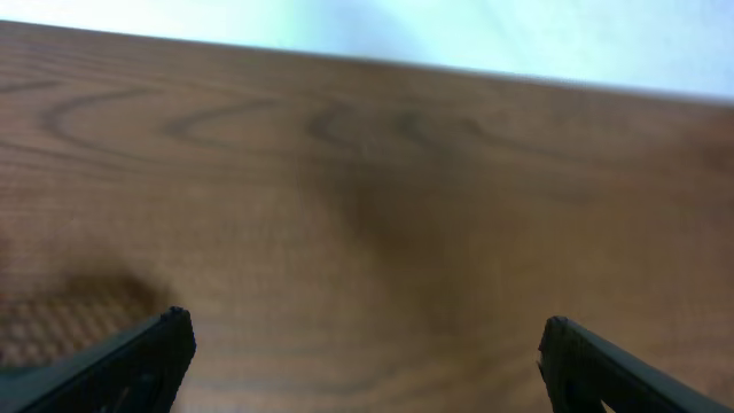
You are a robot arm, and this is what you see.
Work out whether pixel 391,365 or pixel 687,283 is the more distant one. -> pixel 687,283
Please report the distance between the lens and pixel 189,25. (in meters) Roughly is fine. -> 0.37 metres
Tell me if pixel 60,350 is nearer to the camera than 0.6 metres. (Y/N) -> Y
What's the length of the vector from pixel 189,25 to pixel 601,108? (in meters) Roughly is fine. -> 0.48 metres
